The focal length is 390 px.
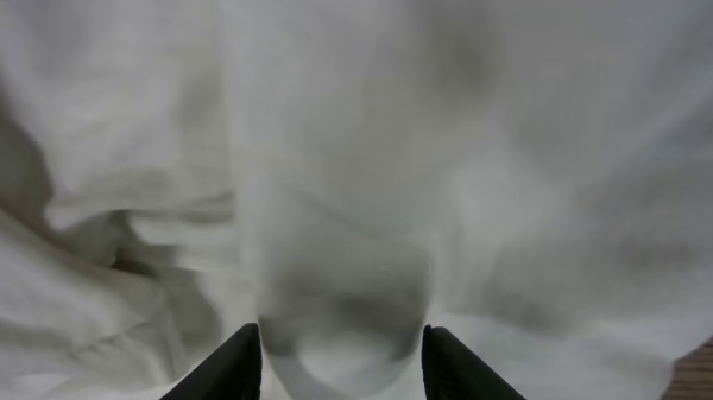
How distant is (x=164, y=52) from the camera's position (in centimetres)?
10.1

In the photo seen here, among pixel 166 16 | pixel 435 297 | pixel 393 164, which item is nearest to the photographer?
pixel 166 16

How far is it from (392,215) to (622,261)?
0.09 meters

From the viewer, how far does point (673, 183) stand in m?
0.13

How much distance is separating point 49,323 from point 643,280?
198 mm

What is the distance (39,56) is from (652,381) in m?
0.25

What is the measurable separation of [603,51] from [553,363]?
119 millimetres

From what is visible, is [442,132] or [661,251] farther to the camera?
[661,251]

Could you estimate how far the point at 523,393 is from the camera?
0.16 metres

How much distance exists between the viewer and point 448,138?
11.9cm

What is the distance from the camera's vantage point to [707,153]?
0.403 feet

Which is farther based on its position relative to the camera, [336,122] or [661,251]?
[661,251]

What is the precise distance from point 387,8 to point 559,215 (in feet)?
0.29

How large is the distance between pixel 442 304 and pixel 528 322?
0.115ft

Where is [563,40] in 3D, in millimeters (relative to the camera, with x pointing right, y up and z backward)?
(58, 45, -109)

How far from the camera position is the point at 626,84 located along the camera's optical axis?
0.12 metres

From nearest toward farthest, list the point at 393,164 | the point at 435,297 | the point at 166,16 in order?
the point at 166,16
the point at 393,164
the point at 435,297

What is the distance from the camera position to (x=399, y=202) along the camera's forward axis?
4.97 inches

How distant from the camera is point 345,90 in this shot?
0.360 ft

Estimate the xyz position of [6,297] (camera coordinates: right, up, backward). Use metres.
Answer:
(-0.096, -0.027, -0.104)

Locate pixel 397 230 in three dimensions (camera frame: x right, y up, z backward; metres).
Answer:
(0.014, -0.010, -0.131)

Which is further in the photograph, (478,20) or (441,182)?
(441,182)

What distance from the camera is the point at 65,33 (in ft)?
0.32
